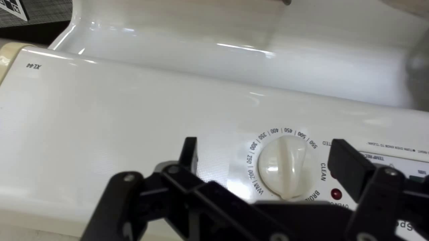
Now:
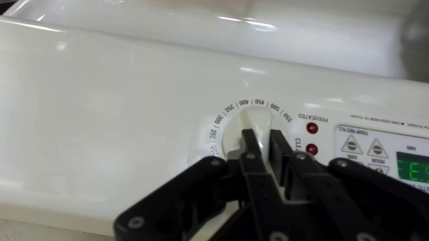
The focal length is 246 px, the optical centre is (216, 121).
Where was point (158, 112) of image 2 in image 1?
[200, 139]
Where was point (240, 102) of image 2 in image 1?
[271, 130]
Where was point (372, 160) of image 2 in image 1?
hidden
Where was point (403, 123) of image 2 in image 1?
[414, 150]
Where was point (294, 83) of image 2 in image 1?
[317, 114]
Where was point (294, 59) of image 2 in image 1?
[309, 86]
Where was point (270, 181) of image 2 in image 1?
on the gripper
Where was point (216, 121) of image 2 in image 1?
[251, 147]
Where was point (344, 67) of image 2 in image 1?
[355, 93]
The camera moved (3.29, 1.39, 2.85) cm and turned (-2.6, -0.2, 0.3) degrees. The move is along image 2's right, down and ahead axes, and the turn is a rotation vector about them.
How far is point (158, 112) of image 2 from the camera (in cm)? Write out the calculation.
In image 1: (200, 139)
Lens distortion: small
Corrected for the turn = (200, 139) rotated by (2.6, 0.2, -0.3) degrees = (201, 128)
Shift in x = 201 - 158 = 43 px
Pixels from centre = 201 - 216 = -15 px
Depth = (focal length * move right - pixels from centre * move ahead) / shift = (246 * 3.29 - (-15) * 2.85) / 43 = (809.34 - (-42.75)) / 43 = 852.09 / 43 = 19.8 cm
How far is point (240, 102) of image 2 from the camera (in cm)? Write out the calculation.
In image 1: (271, 130)
Lens distortion: small
Corrected for the turn = (271, 130) rotated by (2.6, 0.2, -0.3) degrees = (272, 119)
Shift in x = 272 - 240 = 32 px
Pixels from centre = 272 - 216 = 56 px
Depth = (focal length * move right - pixels from centre * move ahead) / shift = (246 * 3.29 - 56 * 2.85) / 32 = (809.34 - 159.6) / 32 = 649.74 / 32 = 20.3 cm
